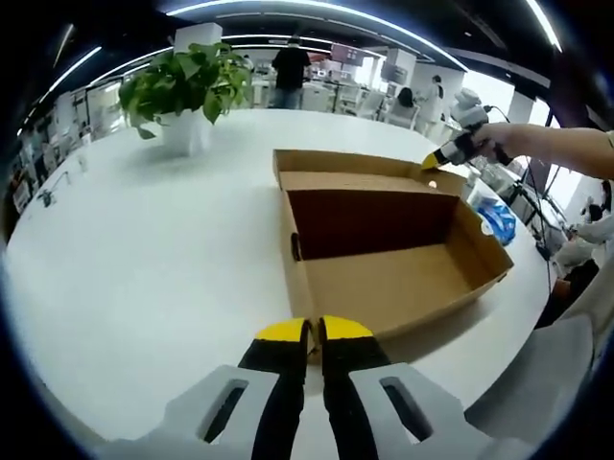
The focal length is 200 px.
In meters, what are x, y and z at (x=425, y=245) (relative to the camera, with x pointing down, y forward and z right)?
(0.030, 0.305, 0.187)

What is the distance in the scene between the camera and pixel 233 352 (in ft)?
0.520

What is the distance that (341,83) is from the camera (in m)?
2.673

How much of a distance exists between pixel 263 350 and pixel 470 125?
407 millimetres

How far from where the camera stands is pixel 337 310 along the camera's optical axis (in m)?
0.200

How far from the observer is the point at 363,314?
0.199 meters

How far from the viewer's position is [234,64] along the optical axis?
0.374 meters

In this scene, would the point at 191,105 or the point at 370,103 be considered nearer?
the point at 191,105

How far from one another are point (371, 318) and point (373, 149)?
1.870 feet

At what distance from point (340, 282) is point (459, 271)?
0.214 meters

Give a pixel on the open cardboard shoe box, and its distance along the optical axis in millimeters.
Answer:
(389, 254), 276 millimeters

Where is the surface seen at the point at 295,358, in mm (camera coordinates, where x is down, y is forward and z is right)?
(54, 71, -8)

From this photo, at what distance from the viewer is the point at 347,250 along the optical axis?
0.268 meters

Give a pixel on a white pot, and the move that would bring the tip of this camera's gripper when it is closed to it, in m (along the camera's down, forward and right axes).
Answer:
(186,134), offset (-0.282, 0.266, -0.314)

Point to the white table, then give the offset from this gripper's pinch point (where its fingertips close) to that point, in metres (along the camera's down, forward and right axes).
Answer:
(145,249), offset (-0.019, 0.094, -0.244)

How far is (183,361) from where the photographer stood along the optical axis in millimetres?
136

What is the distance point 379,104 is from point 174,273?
114.54 inches

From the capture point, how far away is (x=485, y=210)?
0.392 meters

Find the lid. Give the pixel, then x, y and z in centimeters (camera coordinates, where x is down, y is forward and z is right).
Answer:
(355, 169), at (-11.1, 36.6, 7.7)

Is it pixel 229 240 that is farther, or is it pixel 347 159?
pixel 347 159

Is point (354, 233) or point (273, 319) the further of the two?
point (354, 233)
